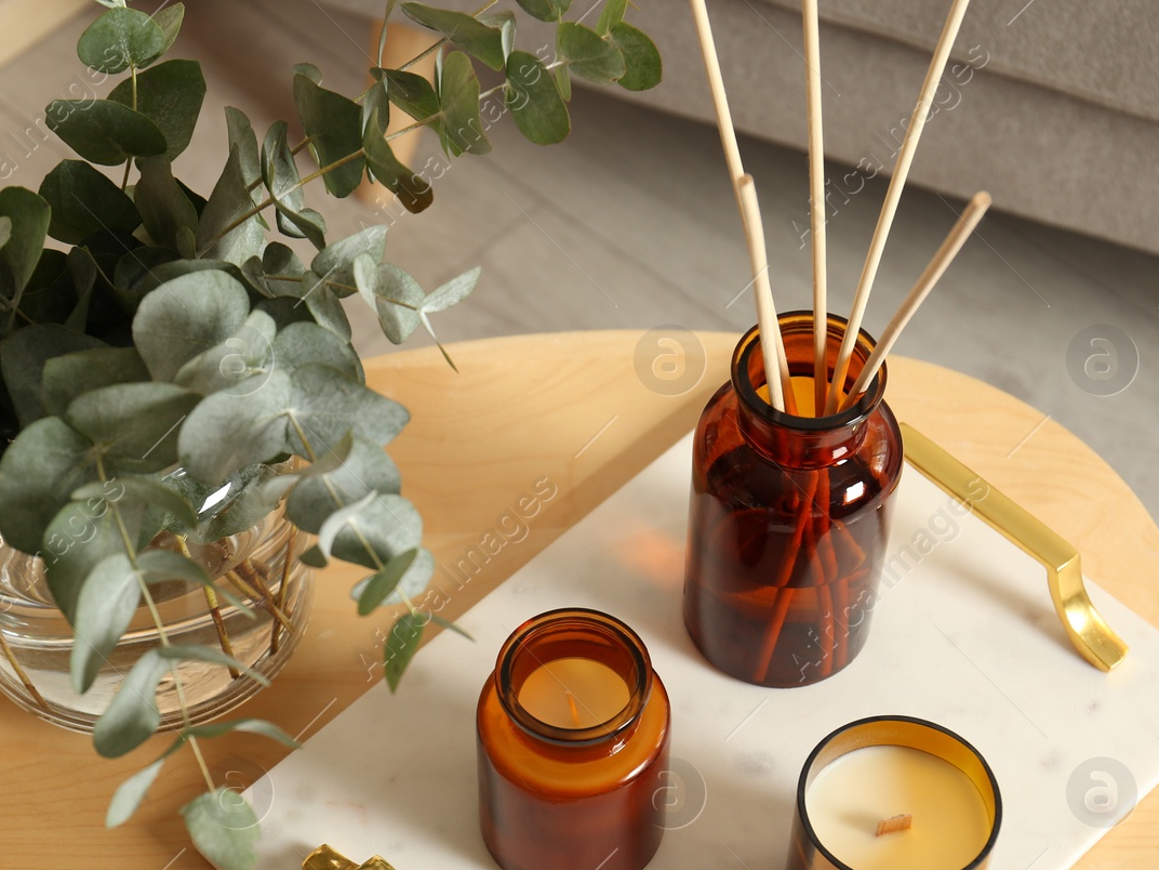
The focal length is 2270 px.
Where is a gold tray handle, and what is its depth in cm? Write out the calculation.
Position in the image: (1027, 540)
Edges: (901, 421), (1126, 655)
Apparent span = √((1126 - 901)² + (655 - 421)²) = 325 px
Physical span ≈ 14.4 cm
Depth = focal length · physical span / apparent span = 2270 · 14.4 / 325 = 100.6 cm
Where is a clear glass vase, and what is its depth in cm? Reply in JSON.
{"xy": [185, 615], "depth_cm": 95.2}
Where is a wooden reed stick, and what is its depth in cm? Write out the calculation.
Position in the image: (762, 294)
Edges: (745, 173), (782, 410)
Apparent span = √((782 - 745)² + (410 - 173)²) = 240 px
Physical span ≈ 8.9 cm
Depth = focal length · physical span / apparent span = 2270 · 8.9 / 240 = 84.2 cm
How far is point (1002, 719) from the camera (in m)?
0.987
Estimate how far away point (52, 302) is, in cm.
86.1
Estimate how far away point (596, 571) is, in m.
1.048
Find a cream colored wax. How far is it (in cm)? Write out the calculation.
Position in the image: (891, 796)
Edges: (808, 793), (987, 834)
Apparent span = √((987 - 808)² + (834 - 793)²) = 184 px
Physical span ≈ 7.2 cm
Depth = focal length · physical span / apparent span = 2270 · 7.2 / 184 = 88.8 cm
